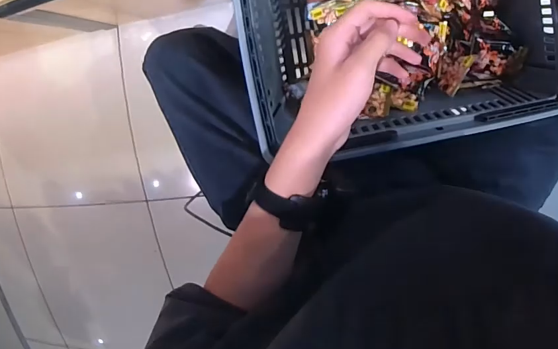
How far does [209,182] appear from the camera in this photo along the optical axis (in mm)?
560

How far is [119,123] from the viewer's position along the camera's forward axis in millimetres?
1156

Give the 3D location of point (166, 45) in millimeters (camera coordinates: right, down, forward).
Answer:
(-171, -182, 567)

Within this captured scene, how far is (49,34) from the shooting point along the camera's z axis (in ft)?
3.551

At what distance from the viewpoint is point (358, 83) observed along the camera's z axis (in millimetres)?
322

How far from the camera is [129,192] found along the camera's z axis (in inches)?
48.82

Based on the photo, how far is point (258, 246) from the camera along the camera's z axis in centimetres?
38.6

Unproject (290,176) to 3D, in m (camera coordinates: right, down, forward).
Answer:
(0.010, 0.002, 0.358)

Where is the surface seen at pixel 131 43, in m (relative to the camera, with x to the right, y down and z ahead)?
(-0.435, -0.350, 1.071)

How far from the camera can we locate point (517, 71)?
1.955ft

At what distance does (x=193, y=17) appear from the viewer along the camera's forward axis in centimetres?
100.4

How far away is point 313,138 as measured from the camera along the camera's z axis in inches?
13.43
